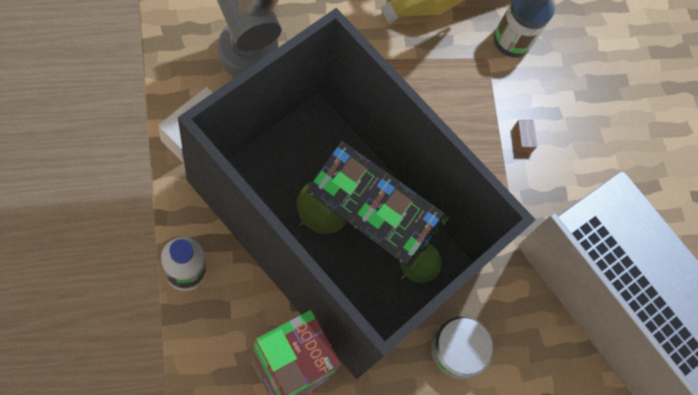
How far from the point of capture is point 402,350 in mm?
1154

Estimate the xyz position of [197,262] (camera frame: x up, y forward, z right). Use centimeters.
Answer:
(-8.6, 106.9, -20.0)

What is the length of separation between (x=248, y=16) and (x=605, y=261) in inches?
25.28

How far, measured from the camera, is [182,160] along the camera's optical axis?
119.5 centimetres

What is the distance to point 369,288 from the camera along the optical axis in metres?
1.173

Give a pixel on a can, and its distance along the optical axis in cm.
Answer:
(463, 347), 113.2 cm

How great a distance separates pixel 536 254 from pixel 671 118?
1.252ft

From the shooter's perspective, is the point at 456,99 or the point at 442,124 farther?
the point at 456,99

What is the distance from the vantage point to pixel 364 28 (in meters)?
1.323

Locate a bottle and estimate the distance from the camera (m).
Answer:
(183, 263), 1.054 m

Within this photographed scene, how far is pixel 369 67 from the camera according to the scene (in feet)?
3.527

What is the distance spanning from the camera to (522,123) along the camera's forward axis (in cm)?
127.7

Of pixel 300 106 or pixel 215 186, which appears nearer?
pixel 215 186

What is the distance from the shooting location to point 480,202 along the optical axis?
1069 millimetres

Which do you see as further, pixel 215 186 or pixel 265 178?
pixel 265 178

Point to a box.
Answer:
(377, 204)

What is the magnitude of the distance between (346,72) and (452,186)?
0.221m

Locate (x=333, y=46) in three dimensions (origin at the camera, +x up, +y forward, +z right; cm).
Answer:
(20.9, 112.2, -2.1)

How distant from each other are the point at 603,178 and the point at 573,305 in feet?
0.781

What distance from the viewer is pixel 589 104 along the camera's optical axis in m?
1.333
